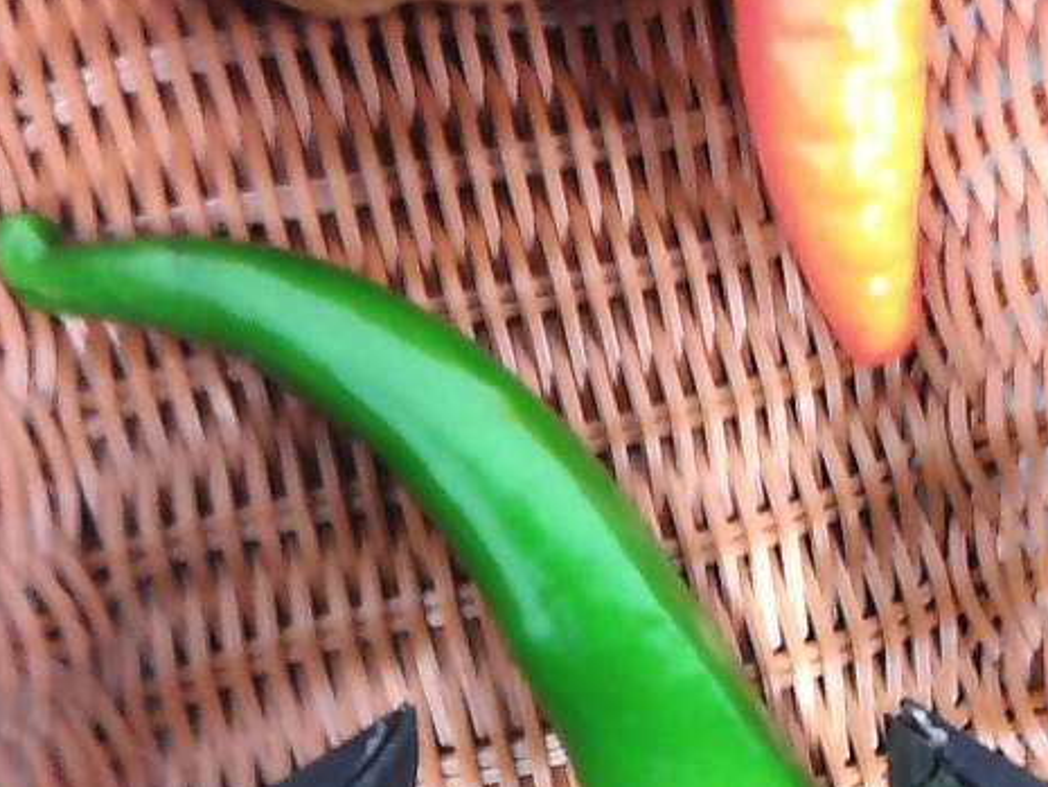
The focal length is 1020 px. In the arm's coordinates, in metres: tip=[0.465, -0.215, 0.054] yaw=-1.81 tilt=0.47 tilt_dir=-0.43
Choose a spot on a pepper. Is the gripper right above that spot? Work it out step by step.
Pepper: at (593, 632)
Spot straight below the gripper: (656, 738)
Gap right in the picture ≈ -0.007 m
Gap up in the picture ≈ 0.014 m
Picture right, in the arm's axes = (cos(yaw), sin(yaw)) = (cos(-1.81), sin(-1.81)) = (-0.237, -0.972)
Picture up, in the arm's axes = (-sin(yaw), cos(yaw)) = (0.972, -0.237)
Move = gap right × picture right + gap up × picture up = -0.007 × (-0.237, -0.972) + 0.014 × (0.972, -0.237) = (0.015, 0.003) m
New position = tip + move = (0.465, -0.215) + (0.015, 0.003) = (0.480, -0.212) m
Distance to move = √(0.015² + 0.003²) = 0.015 m
Lined up (within 0.02 m)? 0.015 < 0.02, so yes
